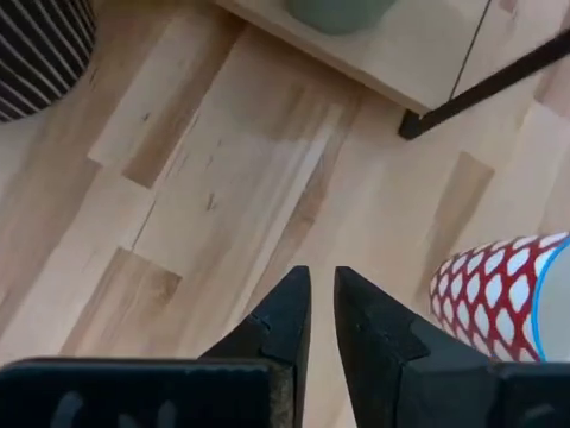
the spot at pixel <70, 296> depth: 23 cm
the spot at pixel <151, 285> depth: 24 cm
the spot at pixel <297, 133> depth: 27 cm
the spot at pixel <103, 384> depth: 3 cm
